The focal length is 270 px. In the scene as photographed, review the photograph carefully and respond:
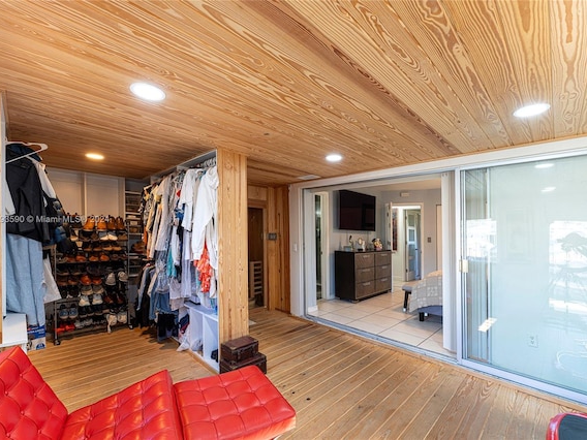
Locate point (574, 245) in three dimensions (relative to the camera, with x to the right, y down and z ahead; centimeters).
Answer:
(246, 22, 225)

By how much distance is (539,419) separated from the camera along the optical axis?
6.56 ft

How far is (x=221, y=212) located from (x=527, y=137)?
2875 mm

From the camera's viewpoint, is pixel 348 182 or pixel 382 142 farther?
pixel 348 182

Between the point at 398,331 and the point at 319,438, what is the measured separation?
2.29 m

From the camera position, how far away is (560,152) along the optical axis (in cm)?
226

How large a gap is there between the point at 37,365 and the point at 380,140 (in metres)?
4.16

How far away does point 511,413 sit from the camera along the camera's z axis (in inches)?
82.0

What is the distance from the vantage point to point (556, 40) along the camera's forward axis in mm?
1062

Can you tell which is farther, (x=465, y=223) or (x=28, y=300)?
(x=465, y=223)

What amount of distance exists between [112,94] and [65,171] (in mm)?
3184

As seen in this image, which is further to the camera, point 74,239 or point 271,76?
point 74,239

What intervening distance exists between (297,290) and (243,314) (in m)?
1.90

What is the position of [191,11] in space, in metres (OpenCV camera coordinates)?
(-0.36, -0.74, 1.00)

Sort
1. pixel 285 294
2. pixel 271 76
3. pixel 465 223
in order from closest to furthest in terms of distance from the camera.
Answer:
pixel 271 76, pixel 465 223, pixel 285 294

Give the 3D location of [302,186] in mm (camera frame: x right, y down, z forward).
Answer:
(163, -571, 4643)

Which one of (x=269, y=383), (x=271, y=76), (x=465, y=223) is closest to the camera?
(x=271, y=76)

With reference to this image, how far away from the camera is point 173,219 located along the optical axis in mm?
3128

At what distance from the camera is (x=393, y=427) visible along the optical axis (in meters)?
1.99

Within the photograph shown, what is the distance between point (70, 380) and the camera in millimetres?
2709

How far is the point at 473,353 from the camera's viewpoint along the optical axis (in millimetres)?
2773

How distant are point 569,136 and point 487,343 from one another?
2.08 metres

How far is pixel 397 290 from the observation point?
6.29m
